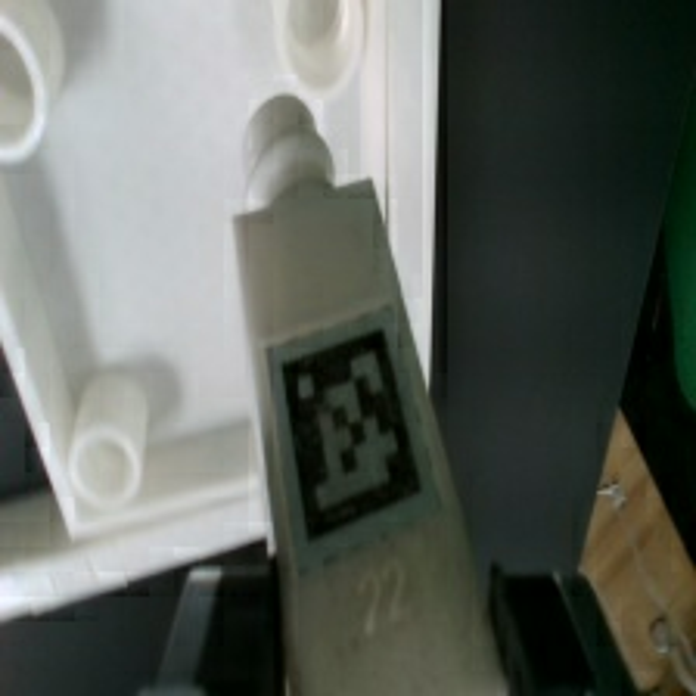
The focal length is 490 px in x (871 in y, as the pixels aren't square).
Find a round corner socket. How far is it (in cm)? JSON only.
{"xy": [321, 41], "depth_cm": 20.4}
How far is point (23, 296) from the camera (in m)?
0.223
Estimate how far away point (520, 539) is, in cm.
37.9
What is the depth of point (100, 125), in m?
0.207
